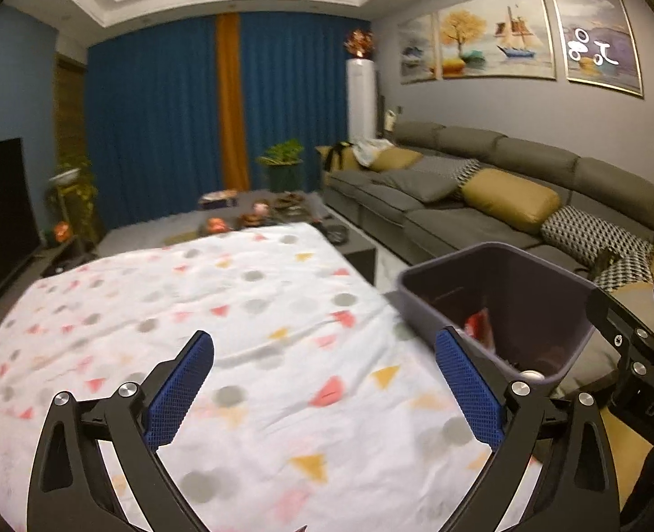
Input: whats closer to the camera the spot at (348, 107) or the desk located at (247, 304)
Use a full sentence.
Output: In this photo, of the spot at (348, 107) and the desk located at (247, 304), the one closer to the camera is the desk located at (247, 304).
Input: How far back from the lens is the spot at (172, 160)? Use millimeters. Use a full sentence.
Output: The spot at (172, 160) lies at roughly 2521 mm from the camera.
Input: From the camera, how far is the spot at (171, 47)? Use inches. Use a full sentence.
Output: The spot at (171, 47) has a depth from the camera of 75.0 in.
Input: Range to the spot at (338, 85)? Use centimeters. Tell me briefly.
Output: The depth of the spot at (338, 85) is 281.3 cm.
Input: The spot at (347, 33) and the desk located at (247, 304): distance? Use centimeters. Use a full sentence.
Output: The estimated distance from the desk located at (247, 304) to the spot at (347, 33) is 364.5 cm.
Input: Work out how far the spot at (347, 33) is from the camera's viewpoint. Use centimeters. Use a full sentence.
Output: The estimated depth of the spot at (347, 33) from the camera is 249.1 cm.
